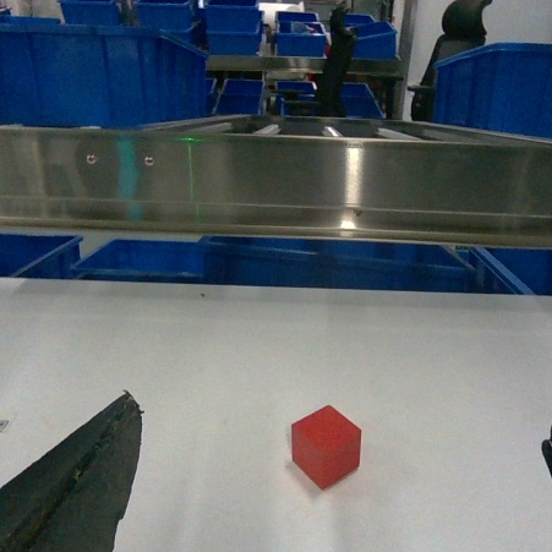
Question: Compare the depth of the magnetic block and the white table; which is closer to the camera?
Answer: magnetic block

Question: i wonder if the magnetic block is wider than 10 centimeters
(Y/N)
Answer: N

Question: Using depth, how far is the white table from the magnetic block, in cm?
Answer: 20.5

